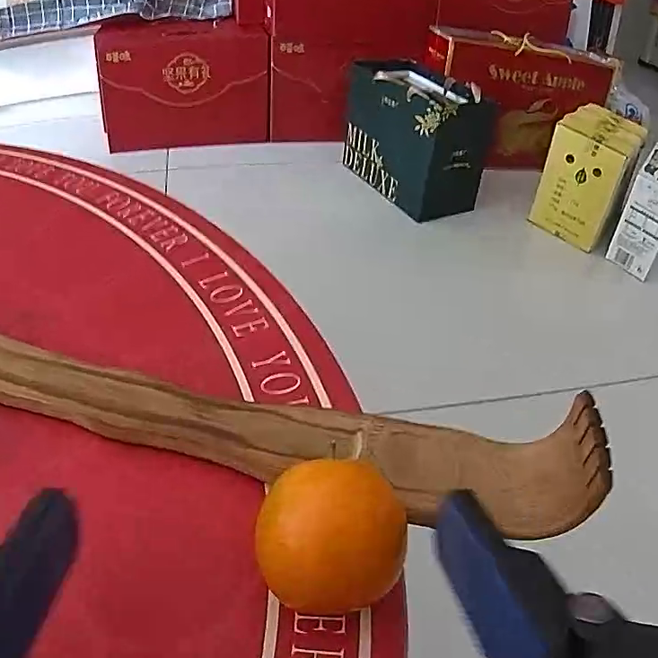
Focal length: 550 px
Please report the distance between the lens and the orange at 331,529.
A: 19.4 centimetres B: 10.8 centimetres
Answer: B: 10.8 centimetres
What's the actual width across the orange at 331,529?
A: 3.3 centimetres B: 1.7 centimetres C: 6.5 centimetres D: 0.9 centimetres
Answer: A: 3.3 centimetres
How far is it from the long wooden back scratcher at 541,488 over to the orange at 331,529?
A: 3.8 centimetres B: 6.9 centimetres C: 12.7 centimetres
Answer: B: 6.9 centimetres
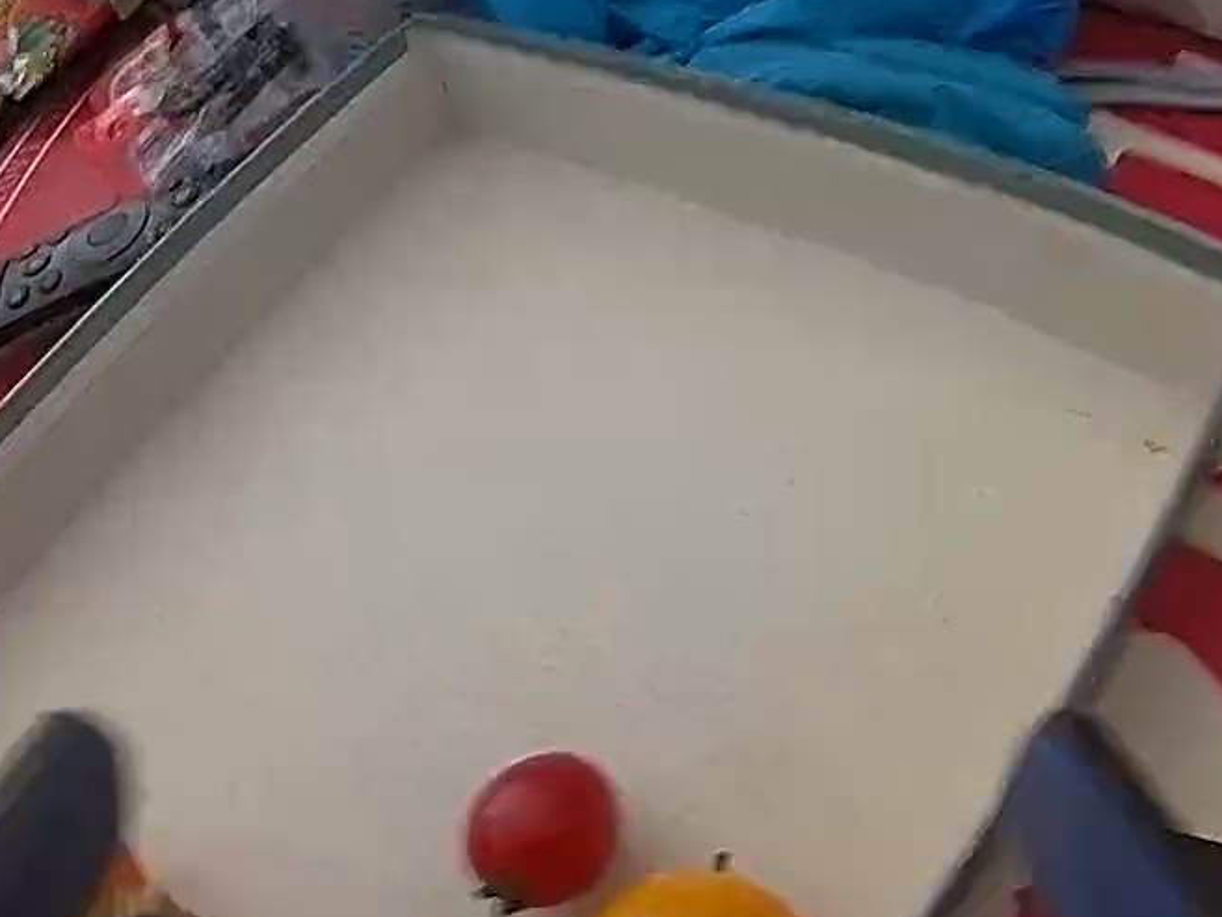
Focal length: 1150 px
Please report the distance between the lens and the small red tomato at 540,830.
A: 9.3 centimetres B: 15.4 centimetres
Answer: B: 15.4 centimetres
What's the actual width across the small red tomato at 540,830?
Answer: 2.3 centimetres
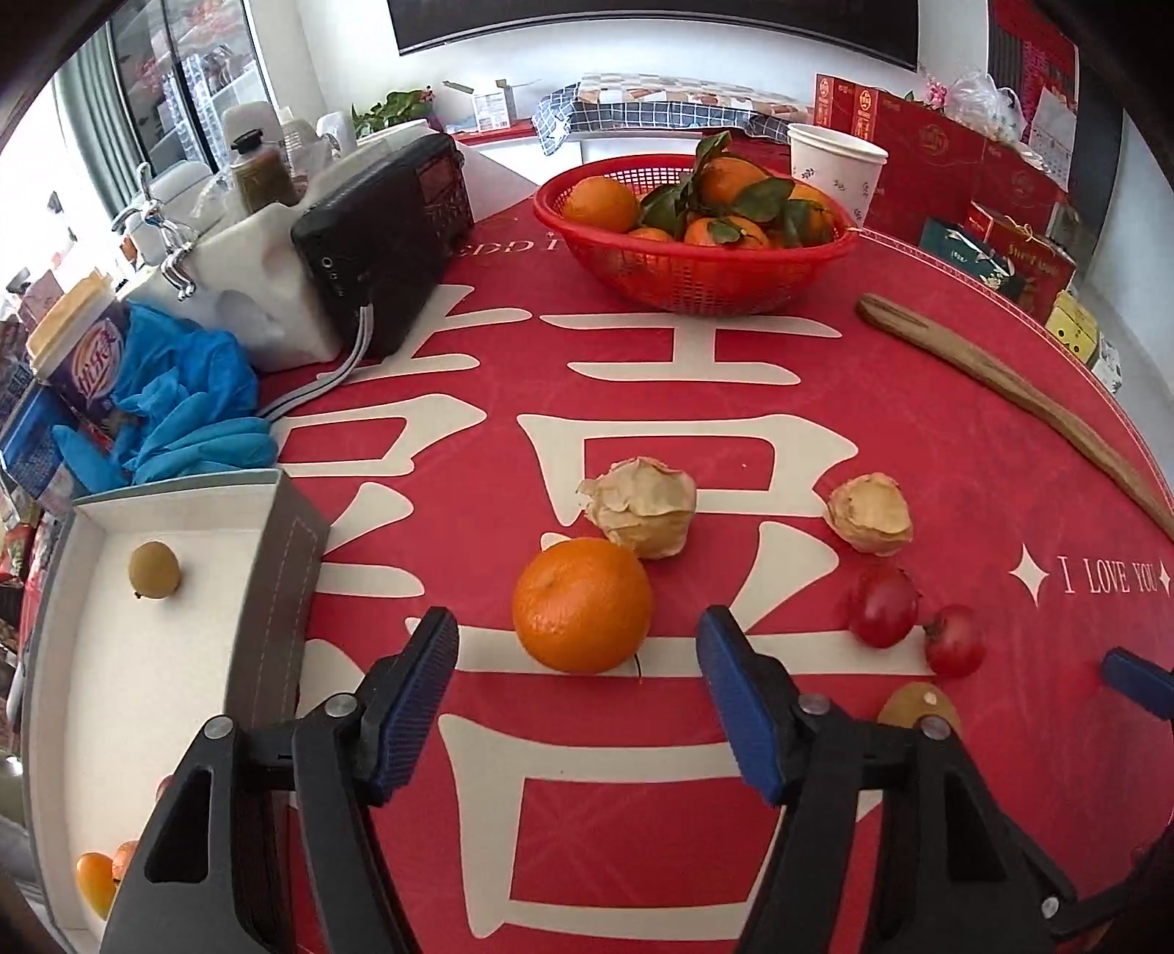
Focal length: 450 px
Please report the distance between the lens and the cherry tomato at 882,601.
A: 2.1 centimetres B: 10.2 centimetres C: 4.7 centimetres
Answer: B: 10.2 centimetres
